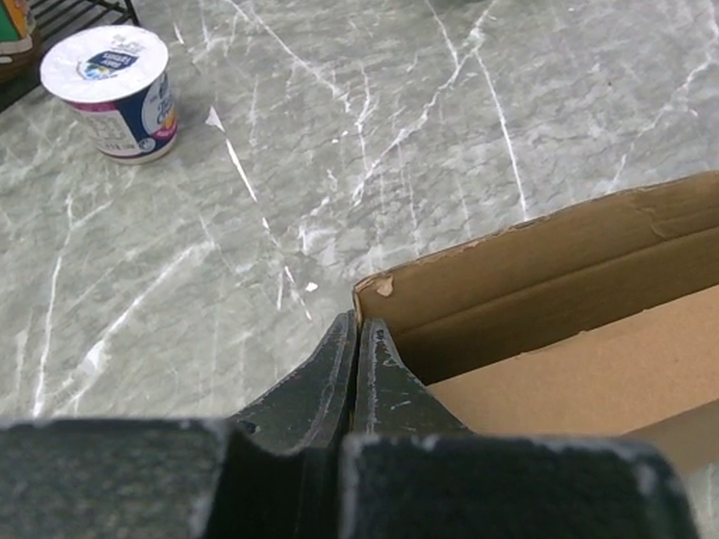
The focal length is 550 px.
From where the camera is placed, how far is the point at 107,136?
34.8 cm

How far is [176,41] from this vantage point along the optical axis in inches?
17.87

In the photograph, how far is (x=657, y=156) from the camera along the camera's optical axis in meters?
0.385

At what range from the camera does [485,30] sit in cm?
46.7

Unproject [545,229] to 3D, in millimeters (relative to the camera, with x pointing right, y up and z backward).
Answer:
(52, 11, -151)

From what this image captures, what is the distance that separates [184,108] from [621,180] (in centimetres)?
31.8

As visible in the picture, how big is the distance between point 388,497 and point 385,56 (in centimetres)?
45.3

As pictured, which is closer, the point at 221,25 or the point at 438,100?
the point at 438,100

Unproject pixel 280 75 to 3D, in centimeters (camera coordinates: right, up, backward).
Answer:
(-6.2, 15.2, -43.1)

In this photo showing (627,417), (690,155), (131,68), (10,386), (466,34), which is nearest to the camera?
(627,417)

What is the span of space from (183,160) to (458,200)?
0.619 ft

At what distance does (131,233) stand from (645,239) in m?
0.294

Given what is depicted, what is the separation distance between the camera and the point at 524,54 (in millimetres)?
449

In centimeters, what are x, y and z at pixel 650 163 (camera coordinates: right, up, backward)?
(20.9, 7.6, -38.2)

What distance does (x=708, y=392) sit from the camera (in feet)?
0.468

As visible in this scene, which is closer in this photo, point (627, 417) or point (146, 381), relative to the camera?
point (627, 417)

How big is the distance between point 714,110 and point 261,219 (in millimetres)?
358

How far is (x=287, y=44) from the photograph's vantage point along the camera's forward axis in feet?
1.483

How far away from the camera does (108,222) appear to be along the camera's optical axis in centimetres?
35.1

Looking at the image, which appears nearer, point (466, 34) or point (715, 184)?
point (715, 184)

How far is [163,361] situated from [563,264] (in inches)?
8.81

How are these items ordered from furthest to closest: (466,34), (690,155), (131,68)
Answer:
(466,34) > (690,155) > (131,68)

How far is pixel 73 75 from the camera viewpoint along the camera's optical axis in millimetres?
331
